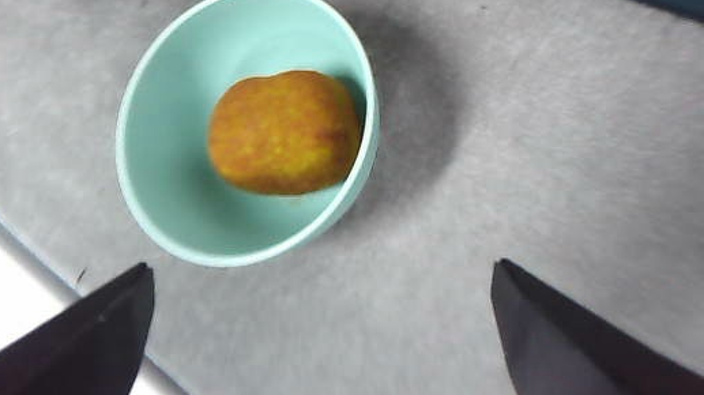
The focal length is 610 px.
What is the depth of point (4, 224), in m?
0.359
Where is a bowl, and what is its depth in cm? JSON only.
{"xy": [169, 204], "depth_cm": 28.1}
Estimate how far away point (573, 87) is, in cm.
26.2
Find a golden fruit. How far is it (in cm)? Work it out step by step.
Pixel: (282, 135)
Edge pixels: (285, 72), (285, 194)
Size in pixels = 194 − 72 = 122 px
Physical size ≈ 5.3 cm
Depth = focal length × physical size ÷ size in pixels = 610 × 5.3 ÷ 122 = 26.5 cm
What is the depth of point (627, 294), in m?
0.235
